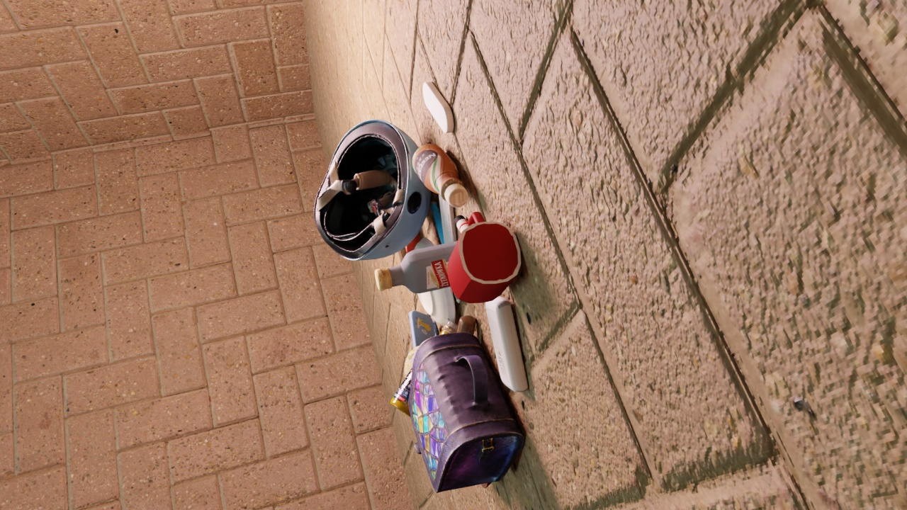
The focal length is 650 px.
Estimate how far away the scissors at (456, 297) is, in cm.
119.7
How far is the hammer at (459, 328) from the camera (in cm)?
119.3
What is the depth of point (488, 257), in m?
0.827
